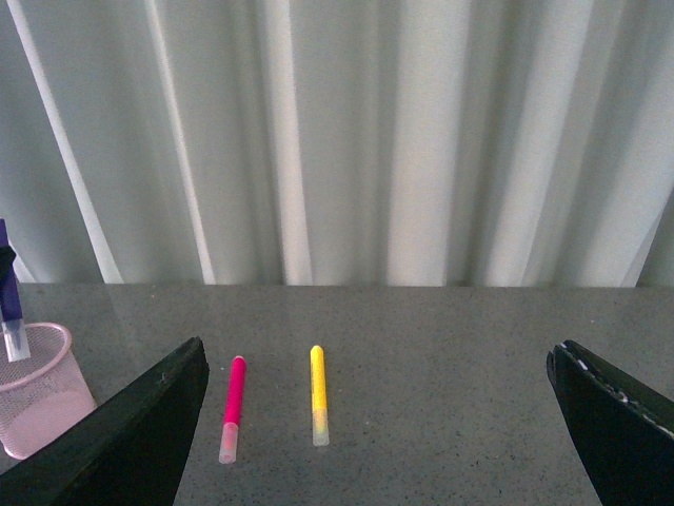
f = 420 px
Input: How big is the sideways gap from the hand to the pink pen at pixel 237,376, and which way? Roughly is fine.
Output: 12 centimeters left
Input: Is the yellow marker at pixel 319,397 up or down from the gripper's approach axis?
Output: down
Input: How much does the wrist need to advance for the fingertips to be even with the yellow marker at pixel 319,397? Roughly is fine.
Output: 23 centimeters
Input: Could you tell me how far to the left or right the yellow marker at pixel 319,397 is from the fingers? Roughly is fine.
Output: 3 centimeters left
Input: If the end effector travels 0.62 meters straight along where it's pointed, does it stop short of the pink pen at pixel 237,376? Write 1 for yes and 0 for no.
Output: 0
